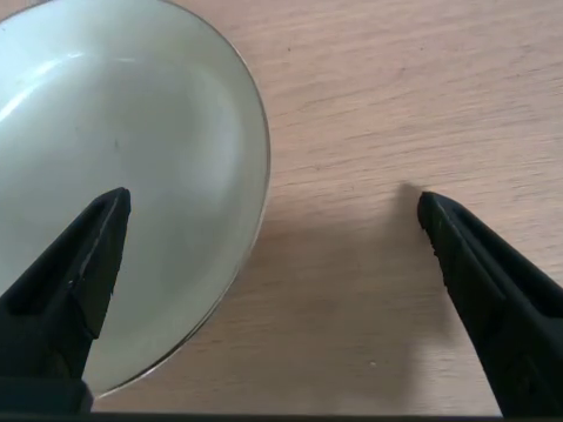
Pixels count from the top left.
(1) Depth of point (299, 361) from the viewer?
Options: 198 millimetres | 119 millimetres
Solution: 119 millimetres
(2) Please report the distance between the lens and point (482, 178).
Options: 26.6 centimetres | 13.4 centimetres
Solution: 13.4 centimetres
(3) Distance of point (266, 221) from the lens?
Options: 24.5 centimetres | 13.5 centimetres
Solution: 13.5 centimetres
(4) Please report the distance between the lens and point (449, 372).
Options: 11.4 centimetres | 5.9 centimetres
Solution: 11.4 centimetres
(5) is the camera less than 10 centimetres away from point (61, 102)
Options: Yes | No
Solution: No
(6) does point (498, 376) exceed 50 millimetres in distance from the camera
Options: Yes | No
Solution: Yes
